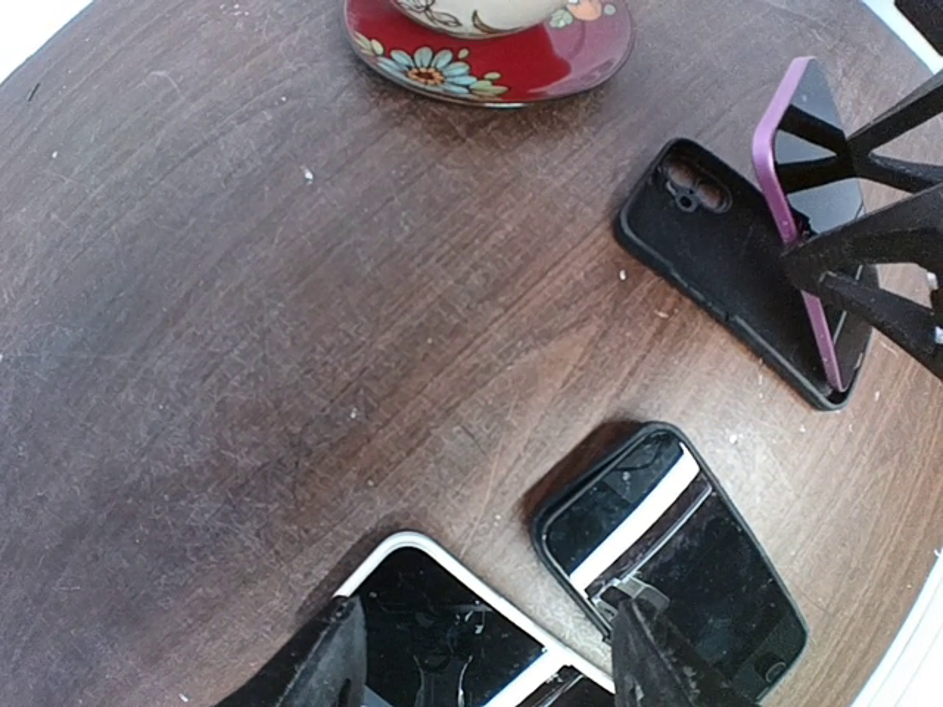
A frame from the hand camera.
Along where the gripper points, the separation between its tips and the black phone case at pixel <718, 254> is 15.7 centimetres.
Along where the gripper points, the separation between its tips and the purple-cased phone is 9.2 centimetres.
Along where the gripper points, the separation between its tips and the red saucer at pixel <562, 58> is 20.9 centimetres.
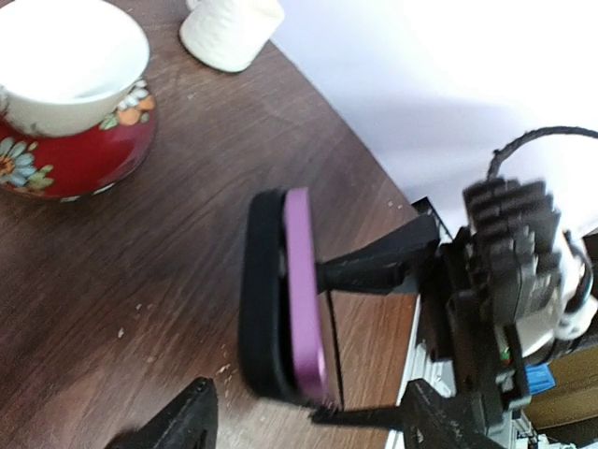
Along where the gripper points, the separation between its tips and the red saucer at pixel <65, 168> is 10.5 centimetres.
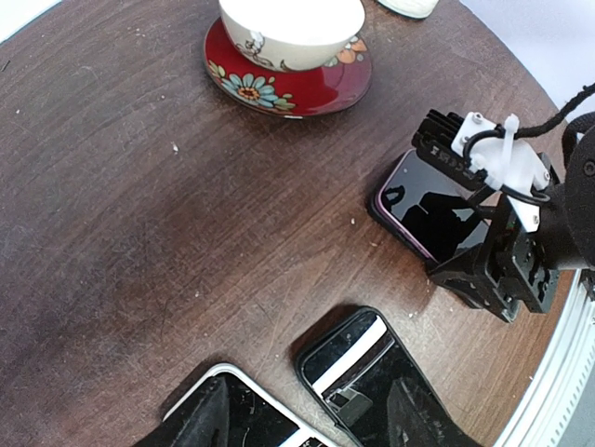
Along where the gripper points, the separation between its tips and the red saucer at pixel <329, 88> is 22.8 centimetres.
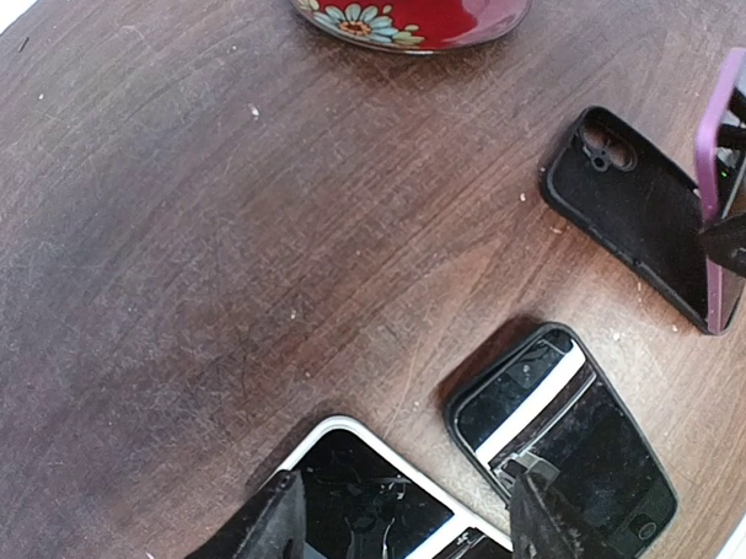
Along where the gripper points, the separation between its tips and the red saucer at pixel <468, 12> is 20.4 centimetres.
